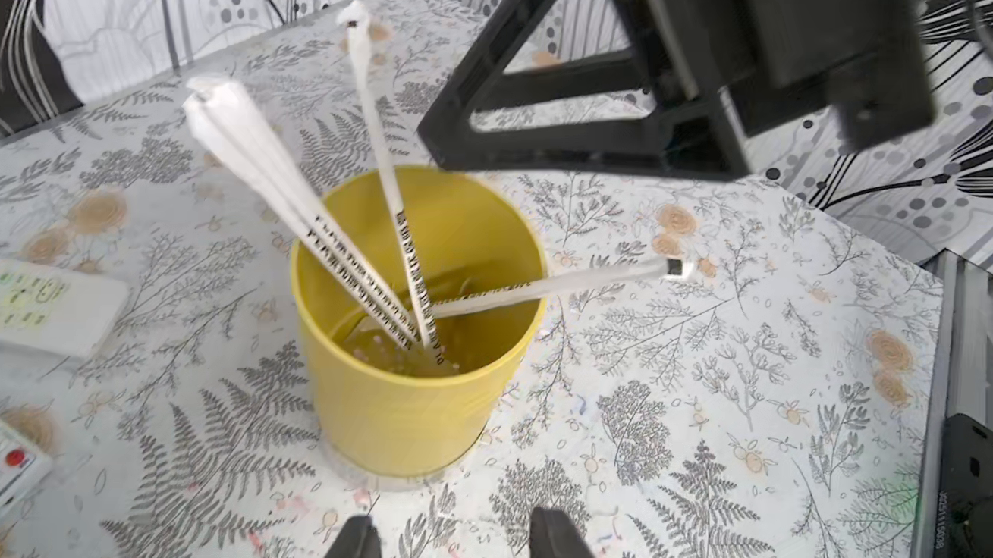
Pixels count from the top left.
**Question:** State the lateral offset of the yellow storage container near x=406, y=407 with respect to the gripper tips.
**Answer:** 0.7 in to the left.

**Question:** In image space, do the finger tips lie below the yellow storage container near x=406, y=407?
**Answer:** Yes.

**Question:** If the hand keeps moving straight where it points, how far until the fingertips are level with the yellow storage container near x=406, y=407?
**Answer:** 3.8 in.

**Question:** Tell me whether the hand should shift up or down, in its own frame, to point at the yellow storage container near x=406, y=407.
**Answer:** Down.

